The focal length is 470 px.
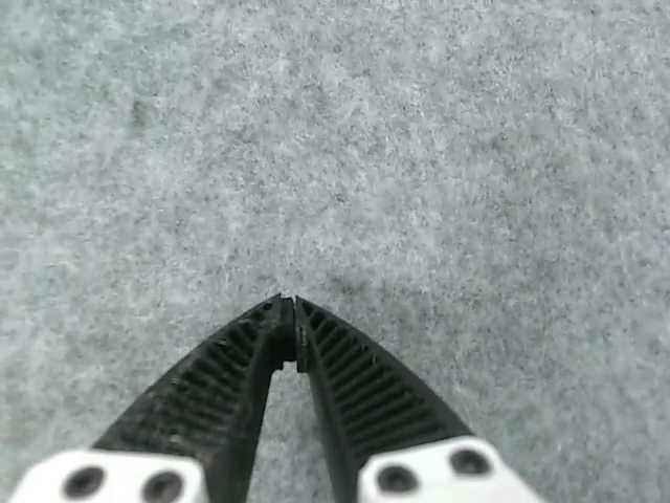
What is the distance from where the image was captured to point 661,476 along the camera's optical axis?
5.51 inches

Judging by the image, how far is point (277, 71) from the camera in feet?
0.55

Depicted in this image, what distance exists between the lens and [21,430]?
0.13 meters

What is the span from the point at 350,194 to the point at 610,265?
8.8cm

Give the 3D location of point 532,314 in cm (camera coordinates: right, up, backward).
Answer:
(6.4, -2.2, -15.0)

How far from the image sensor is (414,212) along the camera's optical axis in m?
0.16

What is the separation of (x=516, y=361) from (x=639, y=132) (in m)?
0.09

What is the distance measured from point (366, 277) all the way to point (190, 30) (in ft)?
0.35

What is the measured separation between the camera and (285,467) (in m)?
0.14

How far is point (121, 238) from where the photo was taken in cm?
14.9

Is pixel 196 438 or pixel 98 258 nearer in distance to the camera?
pixel 196 438

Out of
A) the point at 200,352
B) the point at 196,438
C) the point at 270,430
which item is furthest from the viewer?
the point at 270,430

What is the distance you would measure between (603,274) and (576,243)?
13mm

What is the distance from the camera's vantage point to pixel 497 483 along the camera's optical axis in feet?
0.24

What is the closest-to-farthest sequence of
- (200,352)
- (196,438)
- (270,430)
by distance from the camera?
1. (196,438)
2. (200,352)
3. (270,430)

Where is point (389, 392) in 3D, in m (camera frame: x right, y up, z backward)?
(0.012, -0.030, -0.096)

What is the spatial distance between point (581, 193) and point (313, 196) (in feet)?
0.30

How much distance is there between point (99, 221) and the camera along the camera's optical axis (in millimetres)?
150

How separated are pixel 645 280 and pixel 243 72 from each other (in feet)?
0.49

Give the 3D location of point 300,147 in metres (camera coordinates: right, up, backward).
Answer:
(-0.009, 0.033, -0.160)

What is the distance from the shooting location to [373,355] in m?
0.11

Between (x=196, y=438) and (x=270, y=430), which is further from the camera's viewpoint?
(x=270, y=430)

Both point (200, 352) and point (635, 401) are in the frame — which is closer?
point (200, 352)
